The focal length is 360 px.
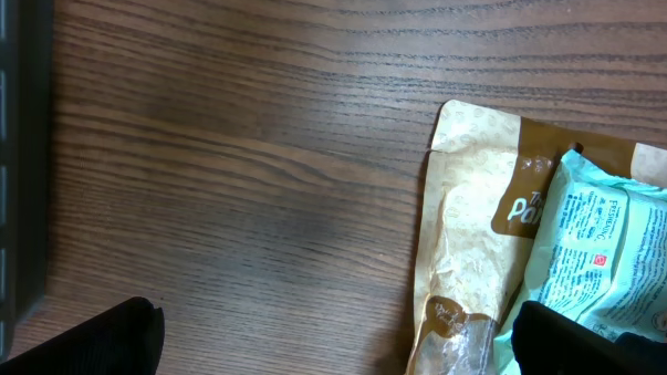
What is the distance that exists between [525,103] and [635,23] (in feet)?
0.212

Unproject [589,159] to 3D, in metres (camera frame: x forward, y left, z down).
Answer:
(0.198, -0.140, -0.015)

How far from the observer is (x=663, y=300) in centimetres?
17.9

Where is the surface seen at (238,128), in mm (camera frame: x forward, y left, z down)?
(186, 49, -30)

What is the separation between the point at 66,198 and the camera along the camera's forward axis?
19.0 centimetres

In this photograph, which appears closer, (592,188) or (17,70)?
(17,70)

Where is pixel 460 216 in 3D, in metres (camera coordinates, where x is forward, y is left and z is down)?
(0.190, -0.067, 0.015)

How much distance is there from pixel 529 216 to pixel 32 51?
25.7 centimetres

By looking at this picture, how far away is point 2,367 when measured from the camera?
0.059 meters

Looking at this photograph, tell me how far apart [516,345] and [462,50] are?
0.142m

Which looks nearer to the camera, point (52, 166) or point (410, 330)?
point (52, 166)

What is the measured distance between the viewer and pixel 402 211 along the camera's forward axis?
0.668ft

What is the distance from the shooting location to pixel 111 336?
3.00 inches

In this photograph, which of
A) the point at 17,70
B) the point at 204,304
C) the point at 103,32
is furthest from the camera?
the point at 204,304

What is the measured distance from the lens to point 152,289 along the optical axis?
0.683 ft

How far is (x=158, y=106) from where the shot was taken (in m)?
0.180

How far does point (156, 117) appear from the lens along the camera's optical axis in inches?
7.15

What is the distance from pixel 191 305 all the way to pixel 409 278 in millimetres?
132

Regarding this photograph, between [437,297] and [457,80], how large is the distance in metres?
0.116

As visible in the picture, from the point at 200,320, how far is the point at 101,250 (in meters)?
0.070

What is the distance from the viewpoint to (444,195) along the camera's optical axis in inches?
7.65

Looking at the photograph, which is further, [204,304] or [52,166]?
[204,304]

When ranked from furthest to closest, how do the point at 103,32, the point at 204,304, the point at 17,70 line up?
the point at 204,304, the point at 103,32, the point at 17,70
